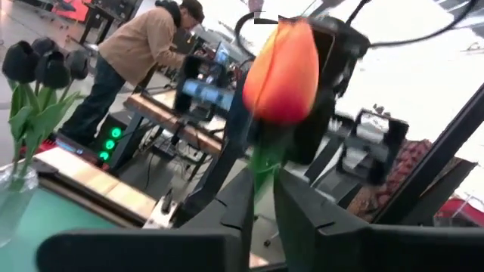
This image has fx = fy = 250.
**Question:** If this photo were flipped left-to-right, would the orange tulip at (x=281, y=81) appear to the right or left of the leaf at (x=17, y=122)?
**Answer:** left

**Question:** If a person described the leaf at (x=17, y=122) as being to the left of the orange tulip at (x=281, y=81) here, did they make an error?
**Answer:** no

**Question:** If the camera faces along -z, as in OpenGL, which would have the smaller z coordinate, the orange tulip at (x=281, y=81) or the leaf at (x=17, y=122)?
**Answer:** the leaf

